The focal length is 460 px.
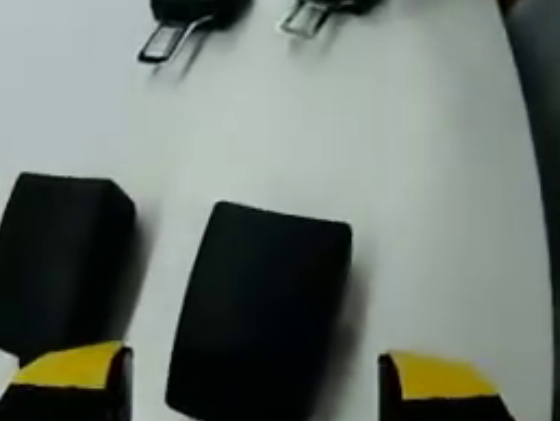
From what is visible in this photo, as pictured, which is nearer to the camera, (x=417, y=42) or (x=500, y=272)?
(x=500, y=272)

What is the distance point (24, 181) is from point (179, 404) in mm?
110

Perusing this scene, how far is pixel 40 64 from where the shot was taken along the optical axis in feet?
0.83

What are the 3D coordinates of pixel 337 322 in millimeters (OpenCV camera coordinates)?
(22, 43, 172)

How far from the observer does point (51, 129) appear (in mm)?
227

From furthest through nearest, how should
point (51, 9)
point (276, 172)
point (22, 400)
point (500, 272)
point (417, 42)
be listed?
point (51, 9) > point (417, 42) > point (276, 172) > point (500, 272) > point (22, 400)

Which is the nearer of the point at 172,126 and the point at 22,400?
the point at 22,400

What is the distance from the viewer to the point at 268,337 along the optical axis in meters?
0.14

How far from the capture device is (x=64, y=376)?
0.09 m

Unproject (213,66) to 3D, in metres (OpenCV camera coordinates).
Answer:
(-0.035, -0.077, 0.238)

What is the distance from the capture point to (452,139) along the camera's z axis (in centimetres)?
20.5

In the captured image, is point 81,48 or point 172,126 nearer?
point 172,126

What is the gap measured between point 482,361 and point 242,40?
202 mm

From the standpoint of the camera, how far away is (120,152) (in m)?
0.21

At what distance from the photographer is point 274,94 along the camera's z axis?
0.738 ft

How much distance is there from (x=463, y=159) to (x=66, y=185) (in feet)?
0.56

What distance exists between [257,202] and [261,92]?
0.06 metres

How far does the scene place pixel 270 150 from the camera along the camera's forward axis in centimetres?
21.0

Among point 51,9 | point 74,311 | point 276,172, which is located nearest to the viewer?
point 74,311

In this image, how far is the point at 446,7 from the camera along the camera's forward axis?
248mm

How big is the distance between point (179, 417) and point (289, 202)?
0.10 metres

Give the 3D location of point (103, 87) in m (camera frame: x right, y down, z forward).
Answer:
(-0.098, -0.066, 0.237)

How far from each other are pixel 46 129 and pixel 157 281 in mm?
113
